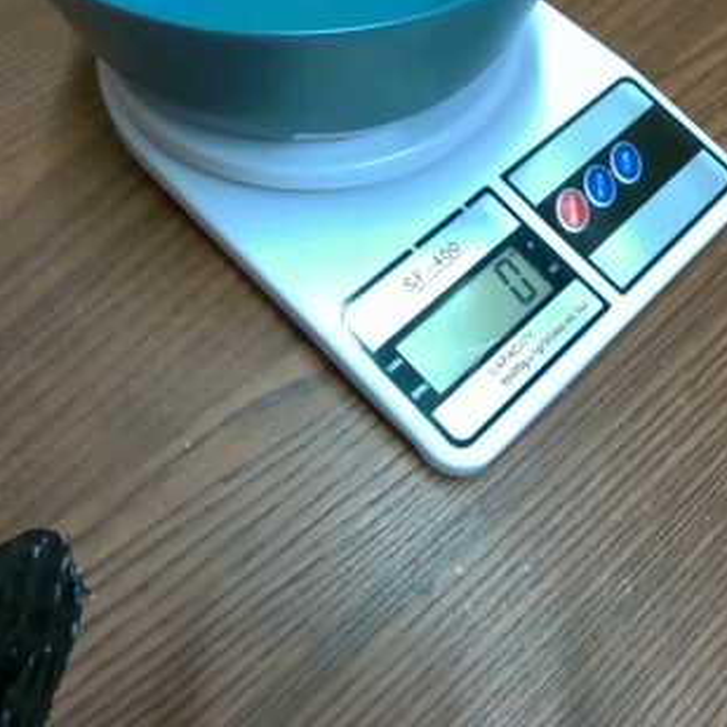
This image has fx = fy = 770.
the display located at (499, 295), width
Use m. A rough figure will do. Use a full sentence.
The real-world width of the display located at (499, 295) is close to 0.02 m.
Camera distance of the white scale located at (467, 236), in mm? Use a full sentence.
From the viewpoint of this photo, the white scale located at (467, 236) is 240 mm away.
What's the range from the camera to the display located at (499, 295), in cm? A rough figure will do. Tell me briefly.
The display located at (499, 295) sits 23 cm from the camera.
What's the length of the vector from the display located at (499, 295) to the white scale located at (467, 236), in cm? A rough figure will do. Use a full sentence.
The display located at (499, 295) and the white scale located at (467, 236) sit about 2 cm from each other.
